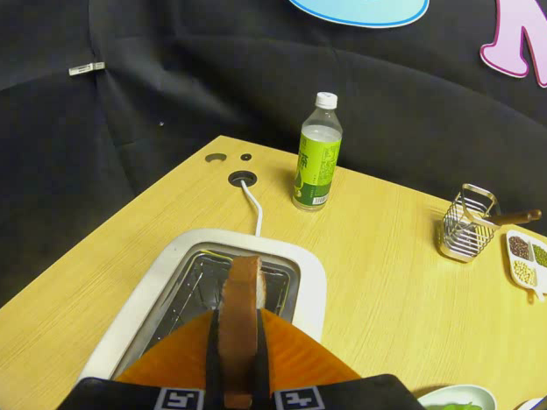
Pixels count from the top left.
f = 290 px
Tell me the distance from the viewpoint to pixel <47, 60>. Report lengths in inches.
17.2 in

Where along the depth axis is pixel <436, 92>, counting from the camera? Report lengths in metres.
0.463 m

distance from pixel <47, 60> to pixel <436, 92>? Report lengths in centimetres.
86.6 cm

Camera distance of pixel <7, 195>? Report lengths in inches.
18.5 in

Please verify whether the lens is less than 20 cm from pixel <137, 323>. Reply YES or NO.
YES

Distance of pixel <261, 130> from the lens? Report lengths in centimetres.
67.7 cm

